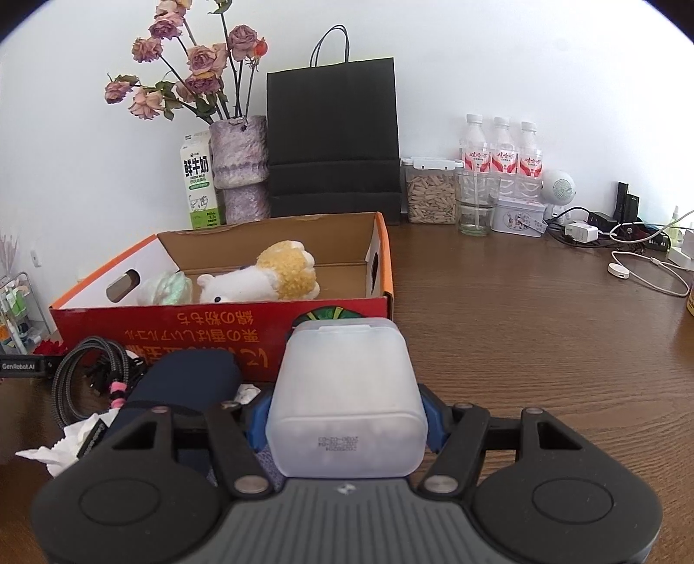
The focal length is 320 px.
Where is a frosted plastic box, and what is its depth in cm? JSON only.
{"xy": [345, 416], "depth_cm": 9.2}
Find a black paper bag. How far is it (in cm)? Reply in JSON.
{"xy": [333, 149], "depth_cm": 54.5}
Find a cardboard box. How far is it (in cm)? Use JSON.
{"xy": [348, 245], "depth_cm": 40.8}
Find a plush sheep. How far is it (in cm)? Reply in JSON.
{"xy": [283, 273], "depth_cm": 29.0}
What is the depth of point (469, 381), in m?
0.225
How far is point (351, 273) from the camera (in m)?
0.399
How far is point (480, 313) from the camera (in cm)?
30.6
